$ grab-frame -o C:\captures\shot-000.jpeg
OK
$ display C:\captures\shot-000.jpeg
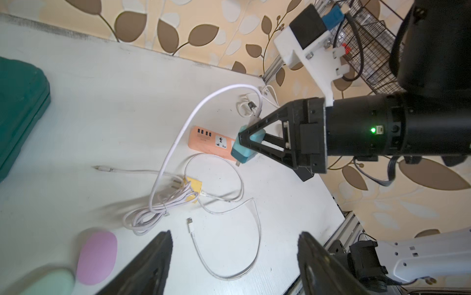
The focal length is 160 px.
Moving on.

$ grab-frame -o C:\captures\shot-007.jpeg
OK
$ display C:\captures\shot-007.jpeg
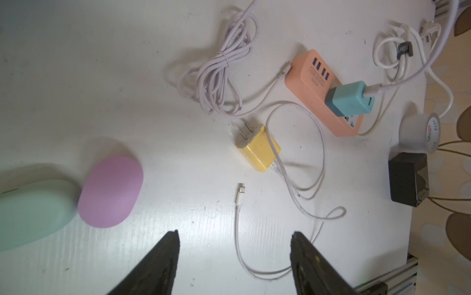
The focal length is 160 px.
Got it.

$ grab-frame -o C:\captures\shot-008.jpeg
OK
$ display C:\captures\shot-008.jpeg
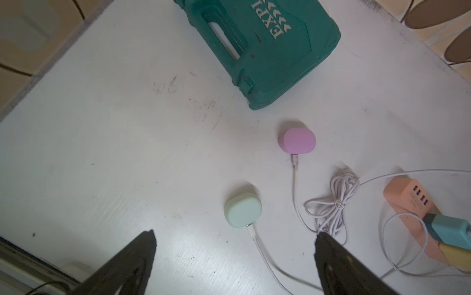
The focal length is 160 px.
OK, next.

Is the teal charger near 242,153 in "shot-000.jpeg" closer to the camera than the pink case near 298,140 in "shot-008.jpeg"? yep
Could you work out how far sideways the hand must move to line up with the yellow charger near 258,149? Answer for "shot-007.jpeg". right 3.0 centimeters
